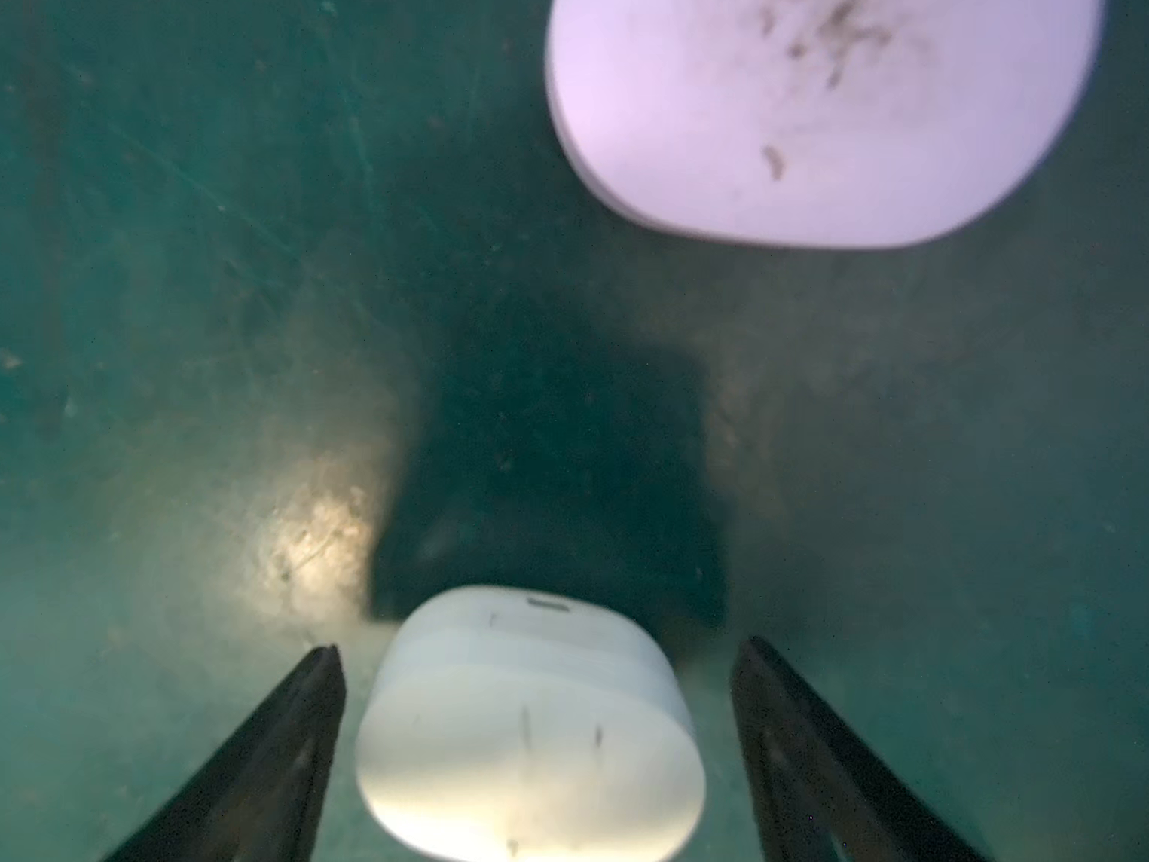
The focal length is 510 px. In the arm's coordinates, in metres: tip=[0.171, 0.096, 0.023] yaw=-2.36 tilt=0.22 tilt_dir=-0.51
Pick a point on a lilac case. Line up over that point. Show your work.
Lilac case: at (820, 99)
Going straight down, the gripper lands at: (518, 666)
Gap right in the image ≈ 0.035 m
Gap up in the image ≈ 0.086 m
Image right, in the arm's axes = (cos(yaw), sin(yaw)) = (cos(-2.36), sin(-2.36)) = (-0.710, -0.704)
Image up, in the arm's axes = (-sin(yaw), cos(yaw)) = (0.704, -0.710)
Move = gap right * image right + gap up * image up = 0.035 * (-0.710, -0.704) + 0.086 * (0.704, -0.710) = (0.036, -0.086) m
Target = tip + move = (0.171, 0.096) + (0.036, -0.086) = (0.207, 0.010) m
Distance to move = sqrt(0.036^2 + (-0.086)^2) = 0.093 m
Lined up already (within 0.02 m)? 0.093 >= 0.02, so no
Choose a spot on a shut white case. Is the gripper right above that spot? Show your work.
Shut white case: at (530, 724)
Going straight down, the gripper lands at: (518, 666)
Gap right in the image ≈ 0.003 m
Gap up in the image ≈ 0.003 m
Image right, in the arm's axes = (cos(yaw), sin(yaw)) = (cos(-2.36), sin(-2.36)) = (-0.710, -0.704)
Image up, in the arm's axes = (-sin(yaw), cos(yaw)) = (0.704, -0.710)
Move = gap right * image right + gap up * image up = 0.003 * (-0.710, -0.704) + 0.003 * (0.704, -0.710) = (0.000, -0.004) m
Target = tip + move = (0.171, 0.096) + (0.000, -0.004) = (0.171, 0.092) m
Distance to move = sqrt(0.000^2 + (-0.004)^2) = 0.004 m
Lined up (within 0.02 m)? 0.004 < 0.02, so yes
